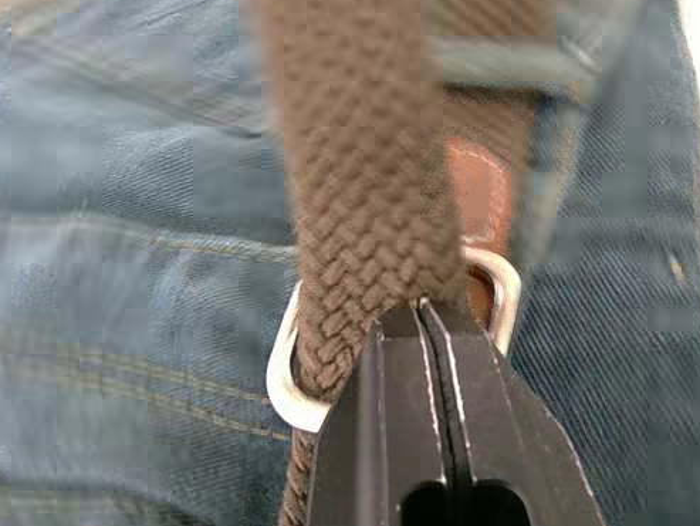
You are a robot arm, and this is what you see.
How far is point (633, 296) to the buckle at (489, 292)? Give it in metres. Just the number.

0.041

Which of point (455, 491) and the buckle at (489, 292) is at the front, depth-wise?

point (455, 491)

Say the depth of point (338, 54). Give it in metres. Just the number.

0.096

